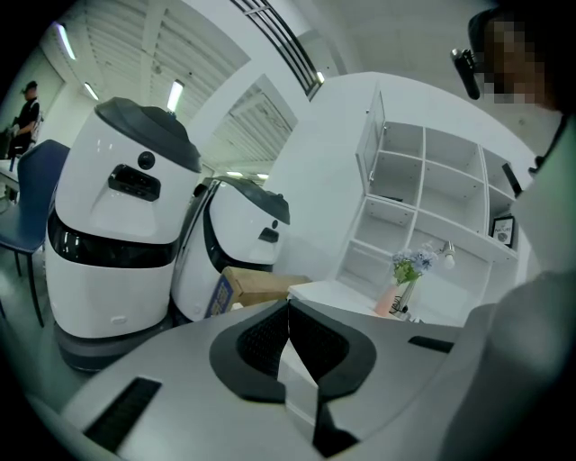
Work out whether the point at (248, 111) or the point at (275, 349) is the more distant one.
The point at (248, 111)
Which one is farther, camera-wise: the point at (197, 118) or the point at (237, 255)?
The point at (197, 118)
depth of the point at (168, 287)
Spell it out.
Forty-nine centimetres
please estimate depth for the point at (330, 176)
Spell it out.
One hundred seven centimetres
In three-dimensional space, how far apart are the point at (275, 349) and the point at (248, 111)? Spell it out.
Two hundred eighty-five centimetres
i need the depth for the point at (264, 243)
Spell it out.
Seventy-five centimetres
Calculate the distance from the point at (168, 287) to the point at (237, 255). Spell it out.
Thirty-seven centimetres
